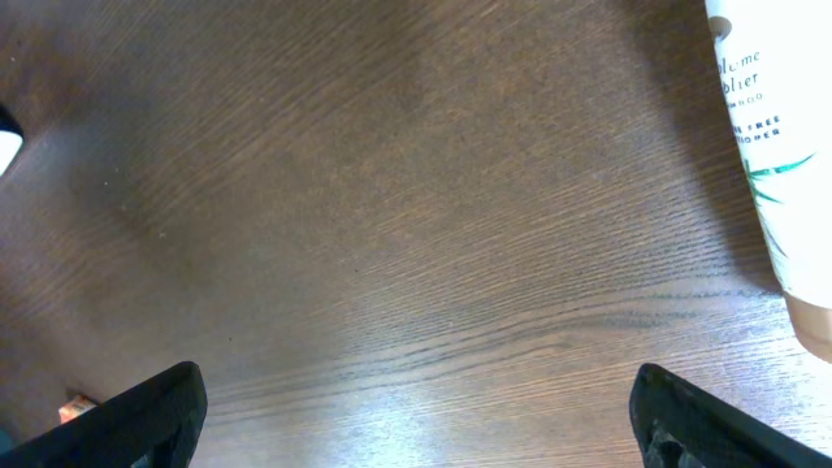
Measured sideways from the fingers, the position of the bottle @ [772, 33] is 10 cm to the right.
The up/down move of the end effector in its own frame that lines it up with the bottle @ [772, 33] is 7 cm up.
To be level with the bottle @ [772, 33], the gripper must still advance 6 cm.
